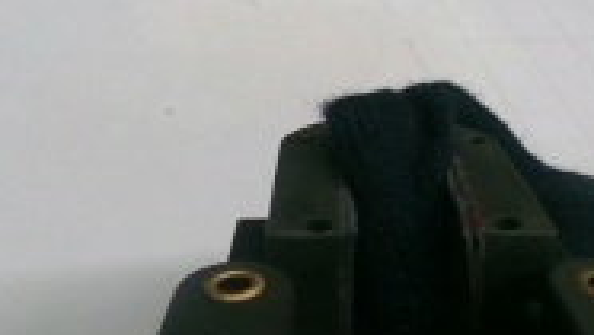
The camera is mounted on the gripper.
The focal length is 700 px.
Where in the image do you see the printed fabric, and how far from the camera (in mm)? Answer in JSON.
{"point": null, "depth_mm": null}
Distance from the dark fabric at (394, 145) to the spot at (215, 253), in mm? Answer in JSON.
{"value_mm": 115}
